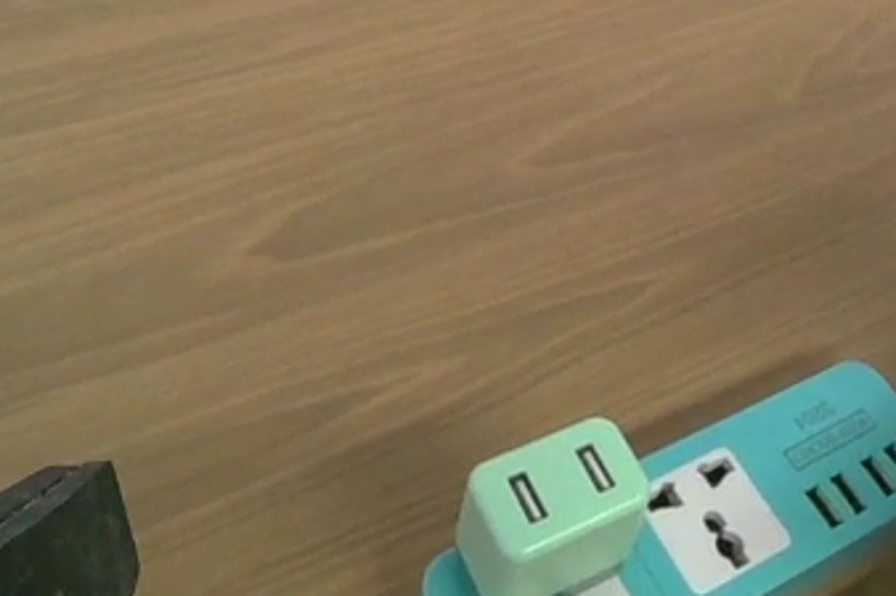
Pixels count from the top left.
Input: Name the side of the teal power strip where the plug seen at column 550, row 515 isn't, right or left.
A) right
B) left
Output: A) right
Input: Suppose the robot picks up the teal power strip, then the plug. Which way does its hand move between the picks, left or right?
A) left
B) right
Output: A) left
